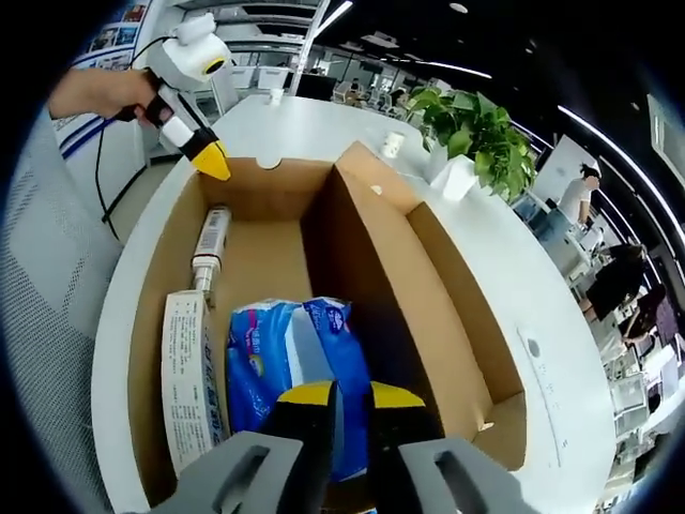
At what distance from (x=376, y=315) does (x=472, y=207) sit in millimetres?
589

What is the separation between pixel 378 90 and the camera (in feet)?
14.646

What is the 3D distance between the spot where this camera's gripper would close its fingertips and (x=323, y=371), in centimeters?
2.8

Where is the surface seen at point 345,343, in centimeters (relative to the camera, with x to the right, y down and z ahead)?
(-0.4, 4.4, 14.4)

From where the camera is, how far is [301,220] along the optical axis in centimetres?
28.3

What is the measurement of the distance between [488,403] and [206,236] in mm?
340

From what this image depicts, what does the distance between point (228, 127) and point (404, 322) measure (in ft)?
2.242

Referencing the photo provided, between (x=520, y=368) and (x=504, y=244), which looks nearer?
(x=520, y=368)

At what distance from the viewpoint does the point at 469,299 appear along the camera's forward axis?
0.793 feet

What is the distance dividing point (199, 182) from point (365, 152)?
0.190 meters

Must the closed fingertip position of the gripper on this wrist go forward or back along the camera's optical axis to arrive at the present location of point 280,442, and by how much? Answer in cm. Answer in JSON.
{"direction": "back", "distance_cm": 7.2}

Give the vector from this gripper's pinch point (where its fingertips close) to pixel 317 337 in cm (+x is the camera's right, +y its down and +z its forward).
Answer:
(-3.3, -1.5, 1.4)

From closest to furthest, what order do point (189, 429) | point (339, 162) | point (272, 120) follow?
1. point (189, 429)
2. point (339, 162)
3. point (272, 120)

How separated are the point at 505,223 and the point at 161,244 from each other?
2.788 ft

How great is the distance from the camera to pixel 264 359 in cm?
12.7

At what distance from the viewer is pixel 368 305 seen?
0.531ft

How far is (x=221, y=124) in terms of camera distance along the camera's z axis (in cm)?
48.7

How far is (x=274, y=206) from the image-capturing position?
0.255 meters

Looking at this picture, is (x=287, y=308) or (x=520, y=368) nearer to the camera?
(x=287, y=308)

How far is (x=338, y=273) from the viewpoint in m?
0.206

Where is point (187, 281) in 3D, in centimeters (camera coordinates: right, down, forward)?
(-14.5, 0.5, 16.4)

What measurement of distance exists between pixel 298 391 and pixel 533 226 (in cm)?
438.2

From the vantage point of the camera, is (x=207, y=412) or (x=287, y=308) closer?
(x=207, y=412)

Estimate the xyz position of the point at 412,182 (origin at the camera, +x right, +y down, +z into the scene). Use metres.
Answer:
(0.155, -0.235, 0.522)

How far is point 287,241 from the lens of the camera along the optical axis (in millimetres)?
258

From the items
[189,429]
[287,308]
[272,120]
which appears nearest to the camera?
[189,429]

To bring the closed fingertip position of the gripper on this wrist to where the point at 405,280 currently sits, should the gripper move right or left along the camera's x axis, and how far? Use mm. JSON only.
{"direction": "right", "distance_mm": 31}
